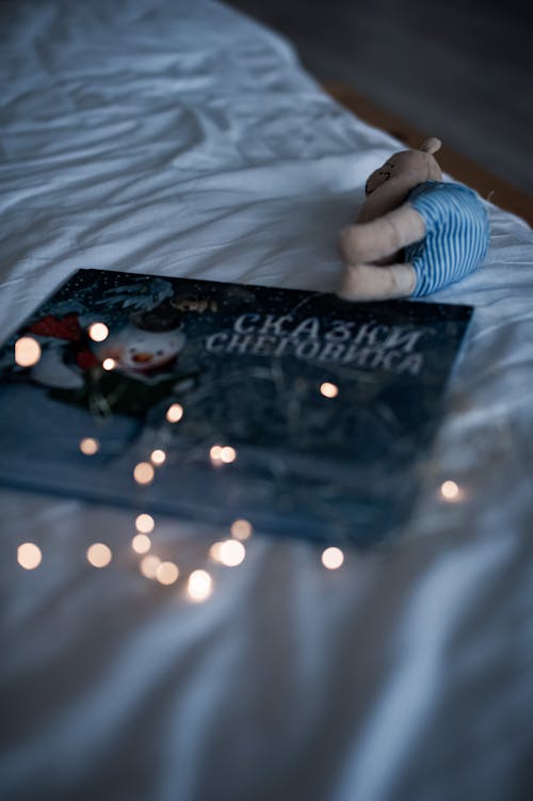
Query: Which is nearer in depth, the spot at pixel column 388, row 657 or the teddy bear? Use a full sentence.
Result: Measured from the camera, the closer of the spot at pixel column 388, row 657 and the teddy bear is the spot at pixel column 388, row 657.
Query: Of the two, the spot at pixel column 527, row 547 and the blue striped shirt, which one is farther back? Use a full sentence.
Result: Comparing how far the spot at pixel column 527, row 547 and the blue striped shirt are from the camera, the farther is the blue striped shirt.
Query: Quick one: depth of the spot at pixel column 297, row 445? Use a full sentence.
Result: The spot at pixel column 297, row 445 sits 28.1 inches from the camera.
